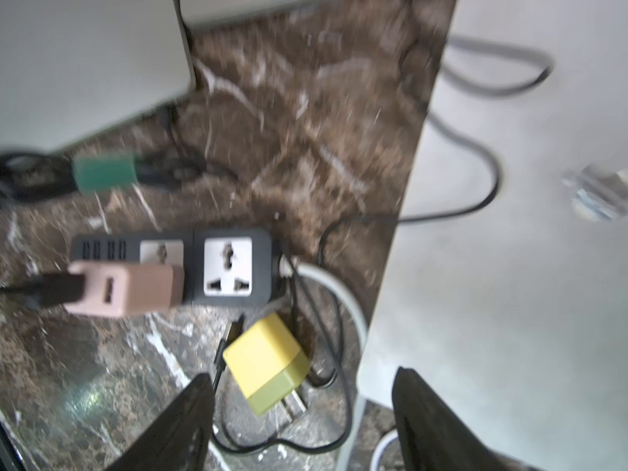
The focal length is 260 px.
the black power strip at 231,265 to the yellow laptop charger at 268,362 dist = 6.2 centimetres.
the black power strip at 231,265 camera distance = 17.2 centimetres.
sensor-to-pink adapter at 125,289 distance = 13.1 centimetres.
